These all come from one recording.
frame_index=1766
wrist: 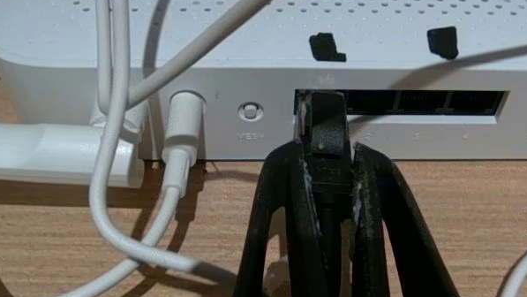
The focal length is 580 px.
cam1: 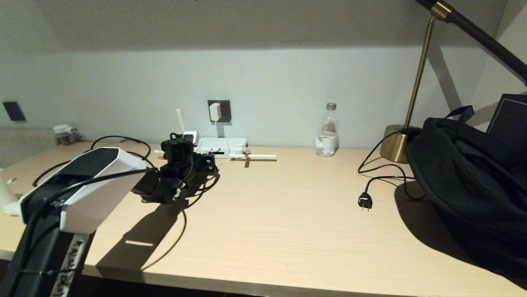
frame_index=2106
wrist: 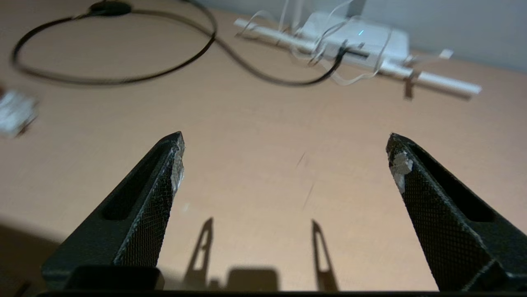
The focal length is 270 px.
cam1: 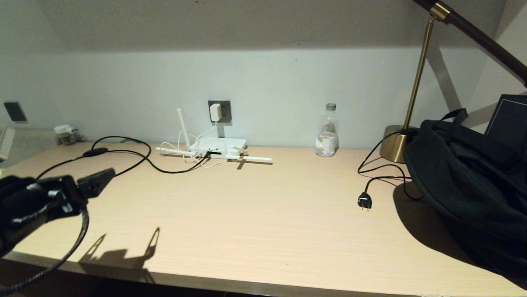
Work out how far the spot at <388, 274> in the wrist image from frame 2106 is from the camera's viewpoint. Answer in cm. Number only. 26.7
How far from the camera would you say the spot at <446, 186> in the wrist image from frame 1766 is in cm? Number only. 17.6
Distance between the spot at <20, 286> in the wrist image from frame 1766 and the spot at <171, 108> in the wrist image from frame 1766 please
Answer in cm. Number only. 6.2
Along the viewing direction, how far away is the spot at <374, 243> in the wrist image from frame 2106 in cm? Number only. 29.0
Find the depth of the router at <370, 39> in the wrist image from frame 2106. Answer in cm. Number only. 53.0
